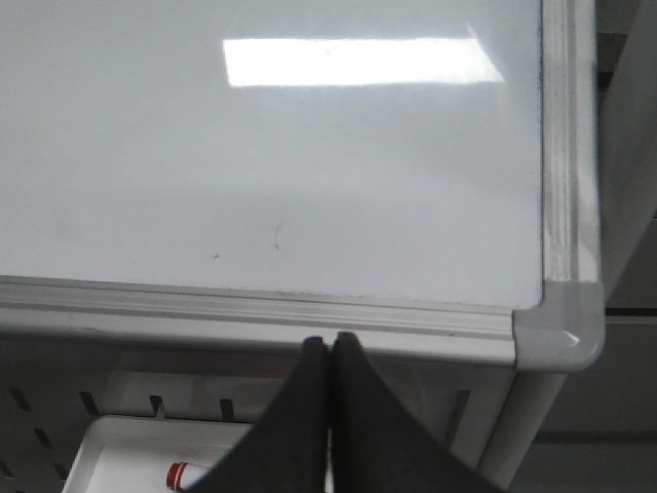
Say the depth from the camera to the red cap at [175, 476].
I'd say 28.8 centimetres.
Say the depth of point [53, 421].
I'd say 31.2 centimetres.
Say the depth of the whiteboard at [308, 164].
I'd say 19.4 centimetres.
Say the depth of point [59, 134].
I'd say 19.7 centimetres.
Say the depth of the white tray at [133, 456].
I'd say 30.1 centimetres.
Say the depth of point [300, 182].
I'd say 19.3 centimetres.
